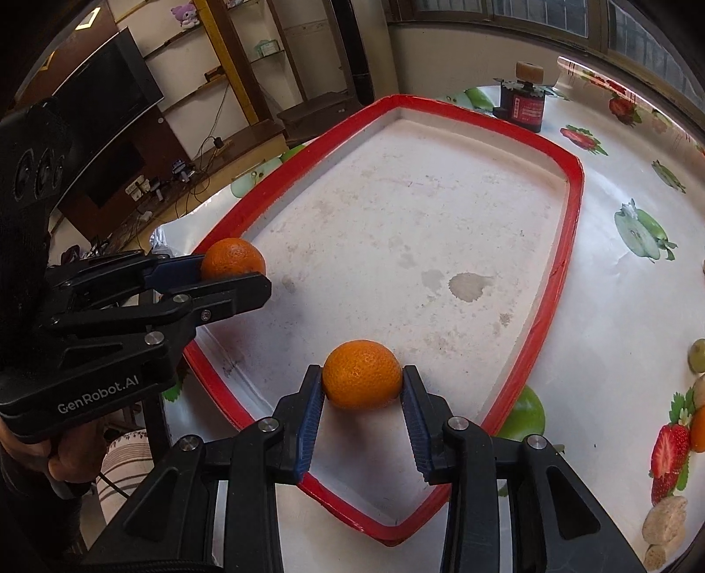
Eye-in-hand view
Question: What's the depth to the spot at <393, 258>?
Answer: Approx. 16.5 cm

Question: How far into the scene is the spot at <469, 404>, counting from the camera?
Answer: Approx. 11.9 cm

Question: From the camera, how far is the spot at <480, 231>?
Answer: Approx. 16.4 cm

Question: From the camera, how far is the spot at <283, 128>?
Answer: Approx. 137.1 cm

